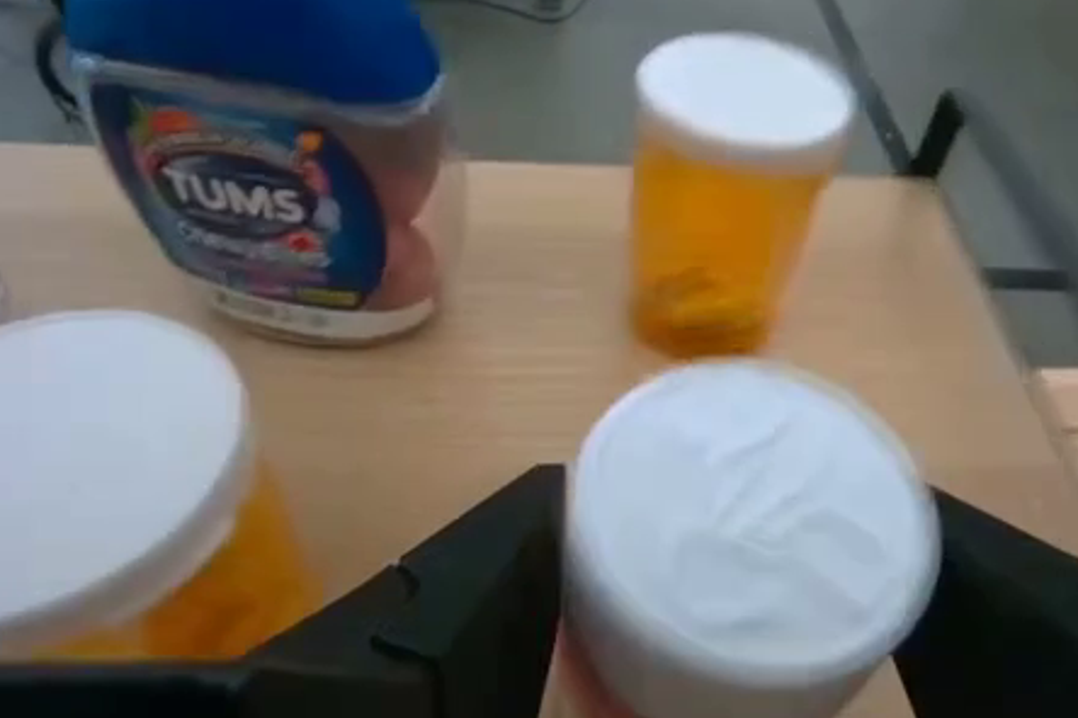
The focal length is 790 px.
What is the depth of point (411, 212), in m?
0.166
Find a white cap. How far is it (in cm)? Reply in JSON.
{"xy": [66, 454], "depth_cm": 9.1}
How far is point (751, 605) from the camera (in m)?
0.074
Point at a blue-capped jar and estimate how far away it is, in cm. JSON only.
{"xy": [251, 47], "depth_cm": 13.5}
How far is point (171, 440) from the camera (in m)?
0.093
